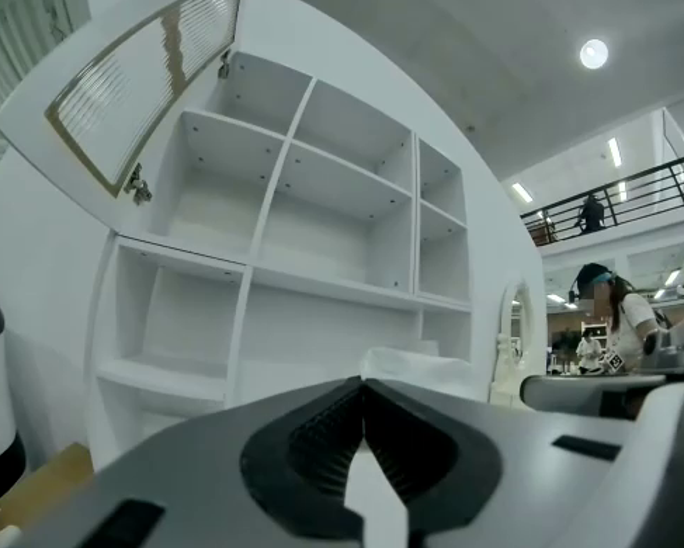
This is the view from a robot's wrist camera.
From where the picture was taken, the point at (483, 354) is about 1054 millimeters away.
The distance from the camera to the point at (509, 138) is 3359 millimeters.
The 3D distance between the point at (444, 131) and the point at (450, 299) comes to 1438 millimeters.
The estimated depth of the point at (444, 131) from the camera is 1321 millimeters.
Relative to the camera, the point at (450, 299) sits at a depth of 619 millimeters.
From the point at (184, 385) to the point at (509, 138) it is 5925 millimeters.
